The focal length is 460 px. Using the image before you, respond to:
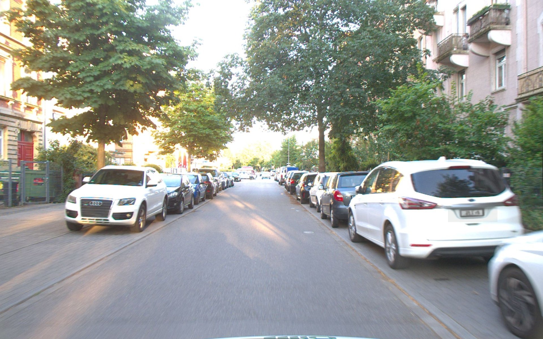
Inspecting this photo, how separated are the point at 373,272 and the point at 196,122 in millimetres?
27074

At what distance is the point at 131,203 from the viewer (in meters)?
11.5

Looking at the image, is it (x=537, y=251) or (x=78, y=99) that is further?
(x=78, y=99)

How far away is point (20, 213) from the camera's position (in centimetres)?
1567

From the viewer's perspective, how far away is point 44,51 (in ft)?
50.9

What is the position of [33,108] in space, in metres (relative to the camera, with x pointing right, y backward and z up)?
(-15.88, -29.89, 3.65)

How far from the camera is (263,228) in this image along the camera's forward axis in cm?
1260

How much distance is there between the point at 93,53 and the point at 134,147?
4853 centimetres

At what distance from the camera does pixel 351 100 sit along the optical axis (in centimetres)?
2229

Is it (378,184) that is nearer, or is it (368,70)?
(378,184)

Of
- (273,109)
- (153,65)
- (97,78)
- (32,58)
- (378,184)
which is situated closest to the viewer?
(378,184)

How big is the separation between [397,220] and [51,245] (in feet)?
23.9

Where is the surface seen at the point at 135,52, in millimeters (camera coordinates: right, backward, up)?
(-4242, -13791, 3275)

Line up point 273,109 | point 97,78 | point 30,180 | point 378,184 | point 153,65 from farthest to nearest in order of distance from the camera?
point 273,109
point 30,180
point 97,78
point 153,65
point 378,184

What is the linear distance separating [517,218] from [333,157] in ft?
85.8

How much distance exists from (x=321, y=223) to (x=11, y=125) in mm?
22379

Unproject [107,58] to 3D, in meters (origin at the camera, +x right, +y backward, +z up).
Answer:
(-5.41, -14.63, 3.31)

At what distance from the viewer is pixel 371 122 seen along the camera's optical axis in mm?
23724

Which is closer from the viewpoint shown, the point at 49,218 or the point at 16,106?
the point at 49,218

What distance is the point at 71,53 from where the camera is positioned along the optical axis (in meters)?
17.1

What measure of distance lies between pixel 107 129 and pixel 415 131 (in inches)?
408

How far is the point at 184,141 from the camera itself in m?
32.6

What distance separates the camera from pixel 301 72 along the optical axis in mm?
24796
